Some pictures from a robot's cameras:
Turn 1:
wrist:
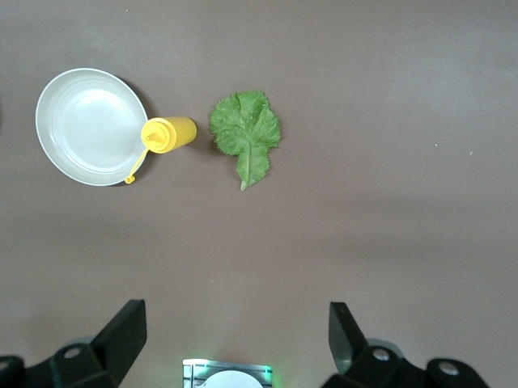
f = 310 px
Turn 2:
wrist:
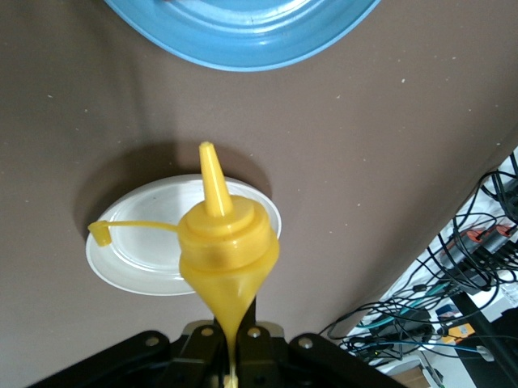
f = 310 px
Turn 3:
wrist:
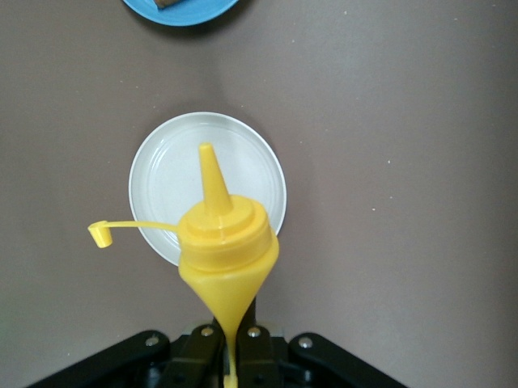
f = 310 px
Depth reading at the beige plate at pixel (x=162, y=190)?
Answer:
0.404 meters
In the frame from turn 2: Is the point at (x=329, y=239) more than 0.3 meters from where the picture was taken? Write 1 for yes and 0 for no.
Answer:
1
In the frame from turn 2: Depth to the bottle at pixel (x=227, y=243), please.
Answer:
0.124 meters
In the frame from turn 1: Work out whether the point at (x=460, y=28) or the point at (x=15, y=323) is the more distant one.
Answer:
the point at (x=15, y=323)
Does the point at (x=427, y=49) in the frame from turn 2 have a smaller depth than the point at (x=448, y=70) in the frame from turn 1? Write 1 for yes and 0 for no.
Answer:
1
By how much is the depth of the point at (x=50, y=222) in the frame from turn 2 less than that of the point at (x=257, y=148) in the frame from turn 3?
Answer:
0.082 meters
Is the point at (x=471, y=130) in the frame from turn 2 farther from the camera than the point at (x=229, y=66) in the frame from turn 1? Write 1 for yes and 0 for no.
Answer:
0
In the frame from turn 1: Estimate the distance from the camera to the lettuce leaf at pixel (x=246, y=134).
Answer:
0.535 meters
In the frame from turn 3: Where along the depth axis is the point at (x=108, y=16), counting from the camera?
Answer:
0.379 meters
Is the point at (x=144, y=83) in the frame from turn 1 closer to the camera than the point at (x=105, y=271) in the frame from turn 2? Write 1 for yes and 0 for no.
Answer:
0
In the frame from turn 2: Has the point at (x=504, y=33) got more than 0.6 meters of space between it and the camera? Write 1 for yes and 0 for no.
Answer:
0
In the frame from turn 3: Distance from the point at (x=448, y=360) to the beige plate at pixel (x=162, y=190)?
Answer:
0.427 meters
